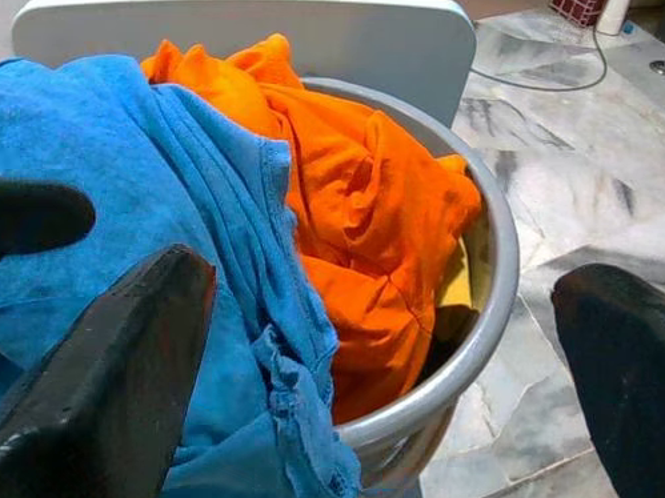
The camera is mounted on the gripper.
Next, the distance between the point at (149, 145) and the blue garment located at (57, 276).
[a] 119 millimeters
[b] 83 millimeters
[b]
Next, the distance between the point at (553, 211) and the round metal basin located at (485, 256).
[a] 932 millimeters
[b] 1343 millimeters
[a]
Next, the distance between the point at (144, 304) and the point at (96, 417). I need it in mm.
20 millimeters
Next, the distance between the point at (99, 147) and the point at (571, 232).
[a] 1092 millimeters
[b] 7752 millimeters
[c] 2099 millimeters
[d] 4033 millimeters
[a]
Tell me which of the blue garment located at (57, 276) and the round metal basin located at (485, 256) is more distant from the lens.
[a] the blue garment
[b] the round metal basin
[b]
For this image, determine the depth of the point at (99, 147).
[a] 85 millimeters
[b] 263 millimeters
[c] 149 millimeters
[b]
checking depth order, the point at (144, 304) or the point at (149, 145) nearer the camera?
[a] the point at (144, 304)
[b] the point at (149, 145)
[a]
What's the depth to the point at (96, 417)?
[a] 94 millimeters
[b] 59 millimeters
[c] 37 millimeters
[b]
